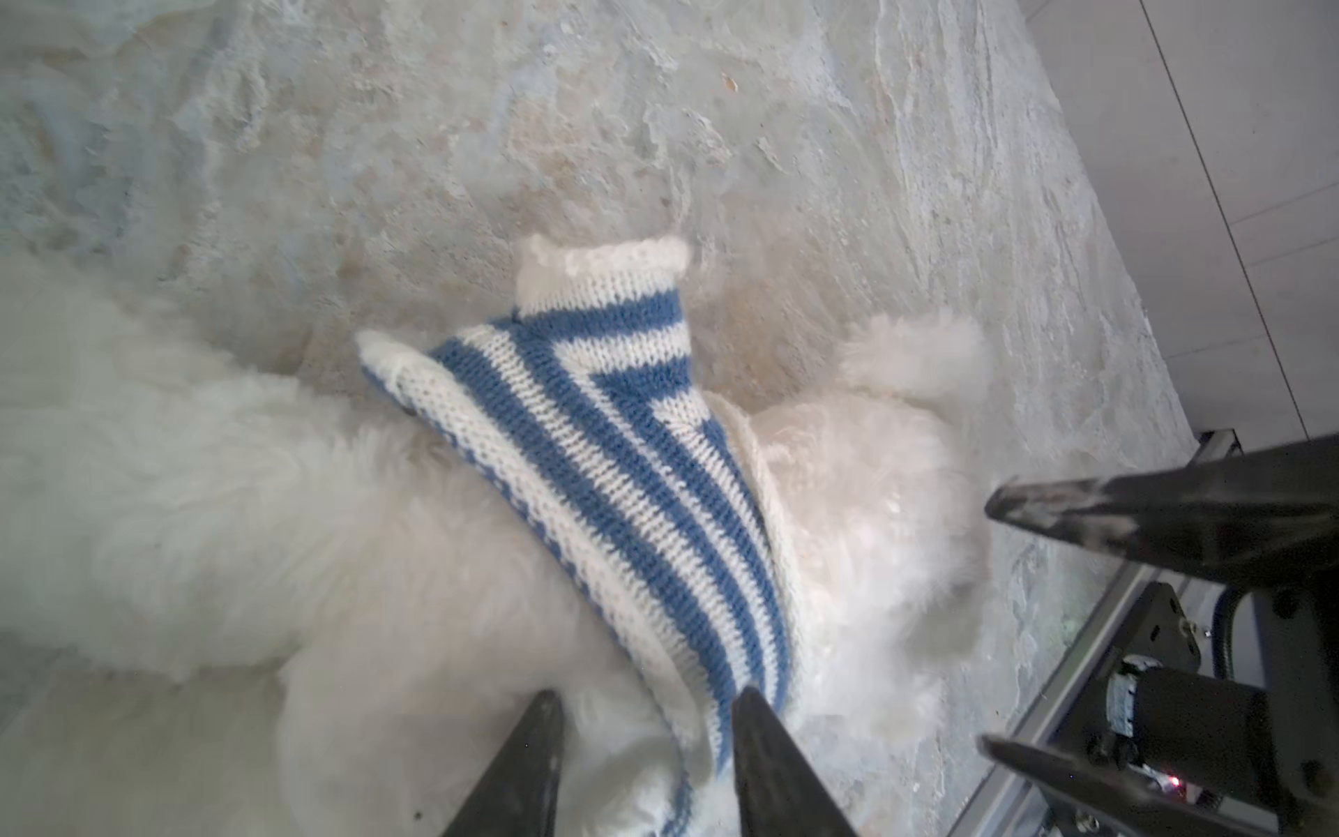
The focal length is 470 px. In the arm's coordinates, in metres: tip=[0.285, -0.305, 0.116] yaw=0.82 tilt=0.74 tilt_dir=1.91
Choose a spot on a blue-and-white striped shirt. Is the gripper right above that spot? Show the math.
Blue-and-white striped shirt: pixel (602, 434)
Spot straight below the gripper: (642, 716)
Gap right in the picture ~ -0.009 m
Gap up in the picture ~ 0.053 m
Picture right, in the arm's axes = (cos(yaw), sin(yaw)) = (cos(0.82), sin(0.82)) = (0.682, 0.731)
Picture up, in the arm's axes = (-sin(yaw), cos(yaw)) = (-0.731, 0.682)
Move = gap right * picture right + gap up * picture up = -0.009 * (0.682, 0.731) + 0.053 * (-0.731, 0.682) = (-0.045, 0.030) m
Target = tip + move = (0.285, -0.305) + (-0.045, 0.030) = (0.240, -0.275) m
Distance to move = sqrt((-0.045)**2 + 0.030**2) = 0.054 m
Lined up (within 0.02 m)? 0.054 >= 0.02, so no
